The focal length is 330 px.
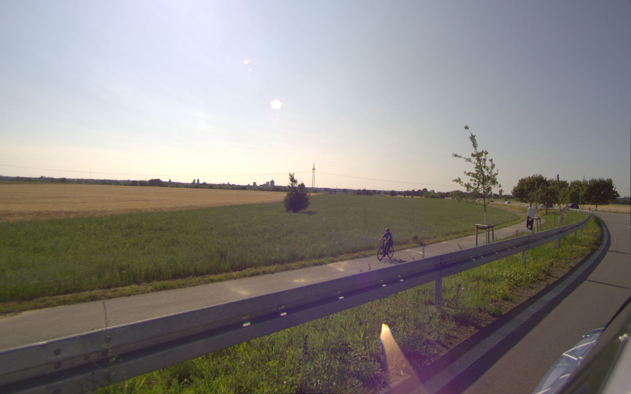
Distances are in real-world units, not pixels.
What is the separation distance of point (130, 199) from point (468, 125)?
2579 inches

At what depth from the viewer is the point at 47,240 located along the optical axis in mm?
17414

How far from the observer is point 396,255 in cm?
1958

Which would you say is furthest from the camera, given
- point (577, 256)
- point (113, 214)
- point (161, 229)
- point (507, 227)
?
point (507, 227)

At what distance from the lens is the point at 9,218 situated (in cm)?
2549

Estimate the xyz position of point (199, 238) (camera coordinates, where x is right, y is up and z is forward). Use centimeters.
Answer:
(-664, -261, 1946)

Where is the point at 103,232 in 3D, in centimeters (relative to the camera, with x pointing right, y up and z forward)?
(-1301, -235, 2040)

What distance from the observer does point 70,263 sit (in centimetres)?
1185

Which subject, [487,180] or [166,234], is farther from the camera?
[166,234]

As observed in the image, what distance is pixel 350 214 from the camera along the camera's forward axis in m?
51.4

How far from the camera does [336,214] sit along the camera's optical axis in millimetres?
51076

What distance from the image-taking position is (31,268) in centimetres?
1107

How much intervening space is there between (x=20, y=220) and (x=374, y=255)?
2726 centimetres

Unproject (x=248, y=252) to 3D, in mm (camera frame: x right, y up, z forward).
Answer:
(-3028, -2758, 15847)

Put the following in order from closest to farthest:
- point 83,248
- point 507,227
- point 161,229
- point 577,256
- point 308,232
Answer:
point 577,256, point 83,248, point 161,229, point 308,232, point 507,227

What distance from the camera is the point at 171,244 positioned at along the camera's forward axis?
1774 centimetres

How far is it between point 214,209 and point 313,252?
3549 cm

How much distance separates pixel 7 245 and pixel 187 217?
1873 centimetres

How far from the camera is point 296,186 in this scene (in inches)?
2230

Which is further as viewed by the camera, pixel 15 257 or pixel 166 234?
pixel 166 234

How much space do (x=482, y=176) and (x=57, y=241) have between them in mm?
21849

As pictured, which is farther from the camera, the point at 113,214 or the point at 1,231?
the point at 113,214

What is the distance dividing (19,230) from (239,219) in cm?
1758
